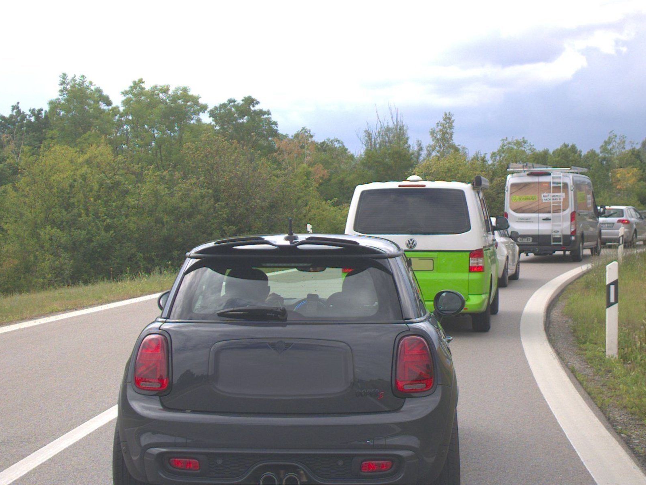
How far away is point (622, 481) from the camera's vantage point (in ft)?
27.3

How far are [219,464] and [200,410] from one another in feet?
0.90

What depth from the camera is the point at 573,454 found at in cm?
890

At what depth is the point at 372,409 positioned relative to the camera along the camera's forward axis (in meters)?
6.50

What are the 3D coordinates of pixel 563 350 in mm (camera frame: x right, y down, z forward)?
(2721, 1207, 15709)

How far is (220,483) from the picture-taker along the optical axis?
6443mm

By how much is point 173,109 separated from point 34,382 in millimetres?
44102

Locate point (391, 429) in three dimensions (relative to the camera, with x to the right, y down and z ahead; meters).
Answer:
(0.32, 0.86, 6.40)

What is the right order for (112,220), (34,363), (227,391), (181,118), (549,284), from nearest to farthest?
(227,391)
(34,363)
(549,284)
(112,220)
(181,118)

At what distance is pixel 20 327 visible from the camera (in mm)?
18780

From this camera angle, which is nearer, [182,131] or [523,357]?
[523,357]

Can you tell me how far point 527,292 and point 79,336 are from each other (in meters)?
10.9

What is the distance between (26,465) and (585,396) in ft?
16.9

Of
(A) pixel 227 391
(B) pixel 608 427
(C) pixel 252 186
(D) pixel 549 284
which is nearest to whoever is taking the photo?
(A) pixel 227 391

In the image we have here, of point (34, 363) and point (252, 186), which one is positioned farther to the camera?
point (252, 186)

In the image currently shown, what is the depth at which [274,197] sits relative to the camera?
46.9m

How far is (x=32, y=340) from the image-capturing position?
16.9 m

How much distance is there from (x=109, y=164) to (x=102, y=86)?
8.26 meters

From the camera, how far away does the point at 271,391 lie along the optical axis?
260 inches

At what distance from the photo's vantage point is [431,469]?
6371mm

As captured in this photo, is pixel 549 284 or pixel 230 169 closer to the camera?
pixel 549 284

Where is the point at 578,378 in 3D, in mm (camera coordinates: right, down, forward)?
(2400, 1263, 13050)

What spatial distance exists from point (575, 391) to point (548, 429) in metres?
2.19
